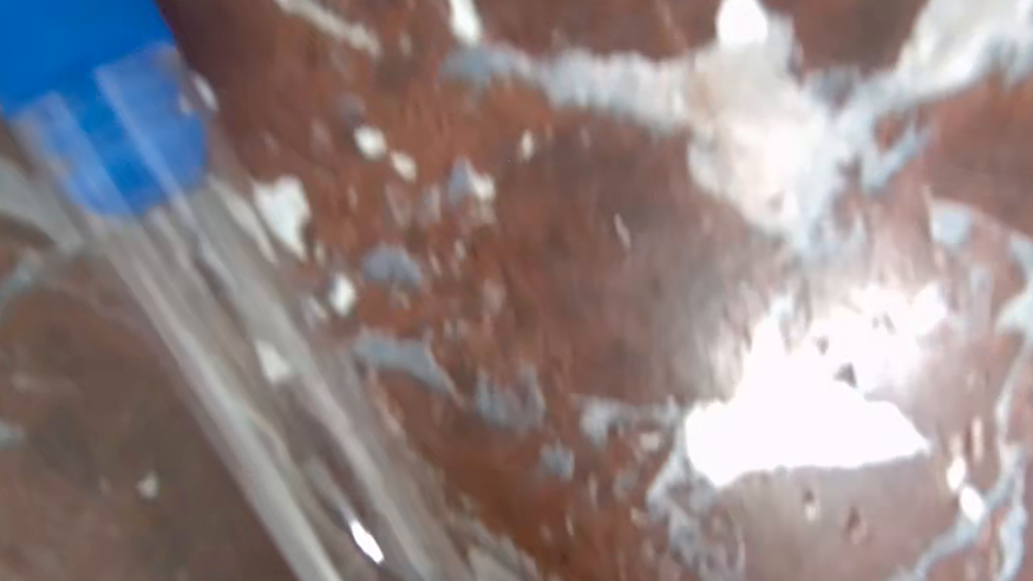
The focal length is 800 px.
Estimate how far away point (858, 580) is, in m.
0.094
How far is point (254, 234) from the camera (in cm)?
8.3
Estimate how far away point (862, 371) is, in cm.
8.8
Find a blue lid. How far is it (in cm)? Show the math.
Pixel: (45, 5)
Opposite edges: (0, 110), (166, 25)
Size in pixels = √((166 - 0)² + (110 - 25)²) = 186 px
True size ≈ 1.6 cm
Depth = focal length · true size / size in pixels = 800 · 1.6 / 186 = 6.9 cm
